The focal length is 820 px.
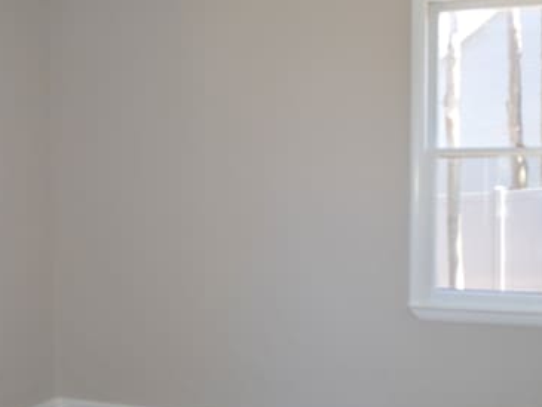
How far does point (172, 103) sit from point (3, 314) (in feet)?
4.86

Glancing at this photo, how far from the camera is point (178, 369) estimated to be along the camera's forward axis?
4526 mm

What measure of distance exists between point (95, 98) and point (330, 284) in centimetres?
173

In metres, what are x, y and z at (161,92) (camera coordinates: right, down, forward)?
(-0.61, -0.62, 4.56)

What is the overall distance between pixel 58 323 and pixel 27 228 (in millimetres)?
628

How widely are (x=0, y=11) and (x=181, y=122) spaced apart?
3.70 ft

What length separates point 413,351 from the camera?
412 cm

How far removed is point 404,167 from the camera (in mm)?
4120

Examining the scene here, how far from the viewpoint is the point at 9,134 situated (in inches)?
173

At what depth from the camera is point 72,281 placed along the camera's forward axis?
474 cm

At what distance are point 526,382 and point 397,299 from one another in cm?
71

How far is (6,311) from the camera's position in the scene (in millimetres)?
4347

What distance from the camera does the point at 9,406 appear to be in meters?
4.33

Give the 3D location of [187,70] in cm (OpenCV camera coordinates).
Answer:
(-46, -73, 450)

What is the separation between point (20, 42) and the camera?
176 inches

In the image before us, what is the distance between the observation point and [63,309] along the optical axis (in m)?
4.75

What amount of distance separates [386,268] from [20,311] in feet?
6.63

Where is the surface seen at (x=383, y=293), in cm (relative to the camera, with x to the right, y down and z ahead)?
(57, 45, 417)
